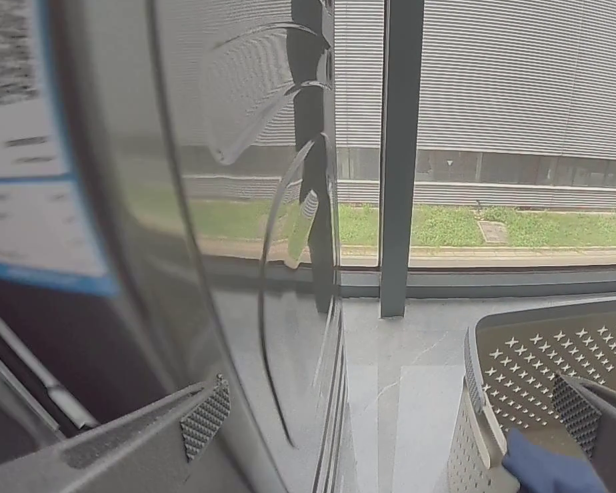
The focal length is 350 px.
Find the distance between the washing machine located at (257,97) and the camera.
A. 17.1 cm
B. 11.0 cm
A
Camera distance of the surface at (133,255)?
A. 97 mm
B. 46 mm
A
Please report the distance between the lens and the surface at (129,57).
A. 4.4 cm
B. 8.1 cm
B
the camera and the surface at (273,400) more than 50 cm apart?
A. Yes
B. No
B
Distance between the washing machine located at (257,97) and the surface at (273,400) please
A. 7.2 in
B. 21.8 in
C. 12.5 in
A
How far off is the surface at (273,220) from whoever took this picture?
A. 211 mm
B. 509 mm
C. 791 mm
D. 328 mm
A
